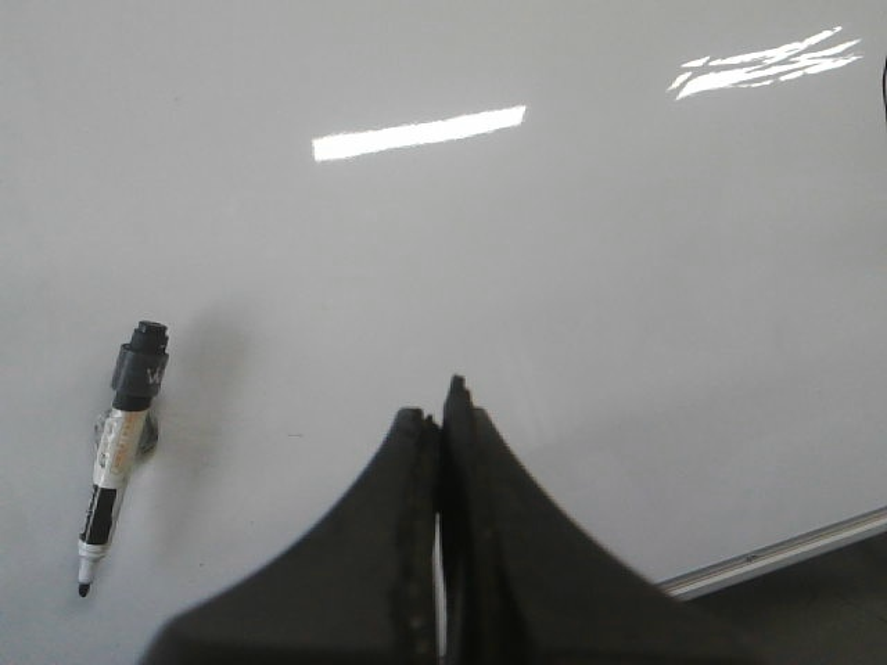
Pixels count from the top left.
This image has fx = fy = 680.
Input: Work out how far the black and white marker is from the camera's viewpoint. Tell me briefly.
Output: About 323 mm from the camera.
